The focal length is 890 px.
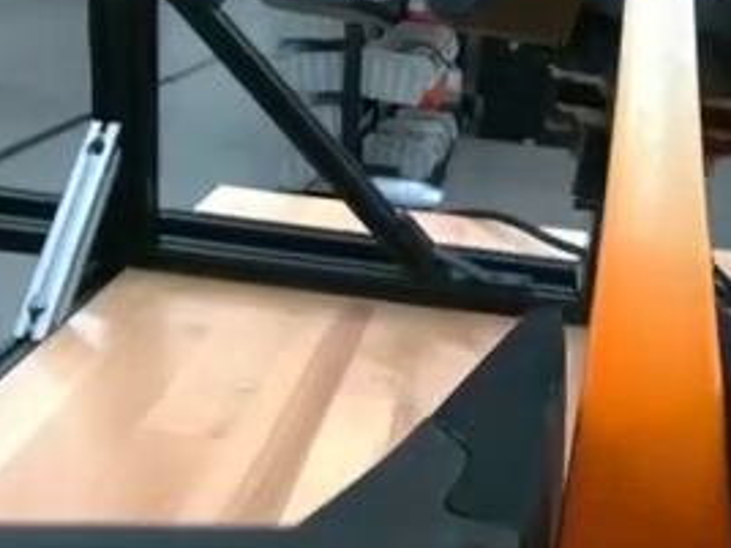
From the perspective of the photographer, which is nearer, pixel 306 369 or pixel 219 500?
pixel 219 500

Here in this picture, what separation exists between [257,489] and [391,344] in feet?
0.518

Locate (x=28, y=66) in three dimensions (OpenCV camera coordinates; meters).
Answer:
(-1.394, -0.884, 3.939)

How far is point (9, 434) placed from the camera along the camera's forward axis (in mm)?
486

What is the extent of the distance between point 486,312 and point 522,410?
1.821ft

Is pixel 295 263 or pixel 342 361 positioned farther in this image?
pixel 295 263

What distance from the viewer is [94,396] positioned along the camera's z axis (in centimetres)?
51.8

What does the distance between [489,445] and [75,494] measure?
40.9cm

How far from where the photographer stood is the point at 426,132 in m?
3.231

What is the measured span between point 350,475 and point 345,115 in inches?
99.63

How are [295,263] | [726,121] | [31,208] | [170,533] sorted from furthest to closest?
[31,208] → [295,263] → [726,121] → [170,533]

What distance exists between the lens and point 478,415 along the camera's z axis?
76mm

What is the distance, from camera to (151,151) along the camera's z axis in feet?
2.150

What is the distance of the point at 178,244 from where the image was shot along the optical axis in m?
0.675

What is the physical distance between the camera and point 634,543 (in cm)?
7.4

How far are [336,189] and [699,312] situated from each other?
0.545 m

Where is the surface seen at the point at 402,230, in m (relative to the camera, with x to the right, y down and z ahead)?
(0.028, -0.031, 0.628)

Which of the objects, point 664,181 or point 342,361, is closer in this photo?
point 664,181

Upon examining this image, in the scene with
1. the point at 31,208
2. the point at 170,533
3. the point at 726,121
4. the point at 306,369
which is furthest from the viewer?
the point at 31,208

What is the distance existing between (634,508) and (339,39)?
2960 millimetres

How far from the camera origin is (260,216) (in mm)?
758

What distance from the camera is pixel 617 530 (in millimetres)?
75

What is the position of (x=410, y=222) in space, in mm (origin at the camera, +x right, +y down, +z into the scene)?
(34, -37, 635)
